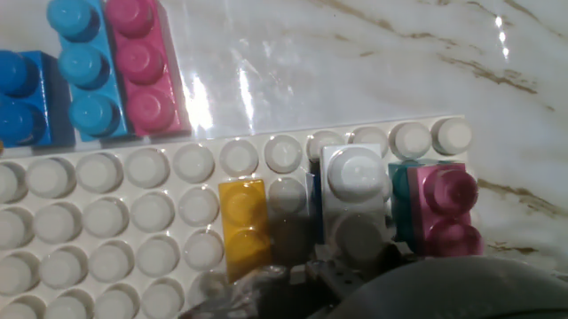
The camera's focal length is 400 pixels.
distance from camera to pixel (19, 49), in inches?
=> 11.8 inches
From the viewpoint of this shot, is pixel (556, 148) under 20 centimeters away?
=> no
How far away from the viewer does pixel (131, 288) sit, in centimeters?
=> 28.2 centimeters
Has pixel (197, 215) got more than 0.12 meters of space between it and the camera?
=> yes
